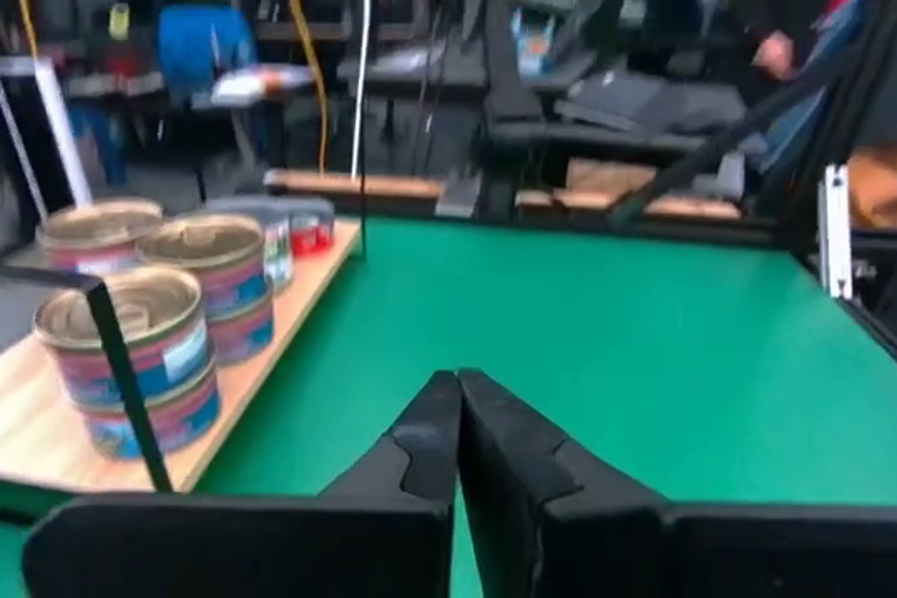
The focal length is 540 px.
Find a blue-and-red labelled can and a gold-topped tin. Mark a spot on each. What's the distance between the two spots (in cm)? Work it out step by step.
Blue-and-red labelled can: pixel (88, 235), depth ≈ 37.5 cm
Gold-topped tin: pixel (203, 241), depth ≈ 37.5 cm
Gap in the image plane ≈ 8.1 cm
Depth gap = 37.5 − 37.5 = 0.0 cm
Straight-line distance = √(gap in the image plane² + depth gap²) = √(8.1² + 0.0²) = 8.1 cm
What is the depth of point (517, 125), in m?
0.634
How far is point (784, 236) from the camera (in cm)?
65.5
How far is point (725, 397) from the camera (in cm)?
42.7
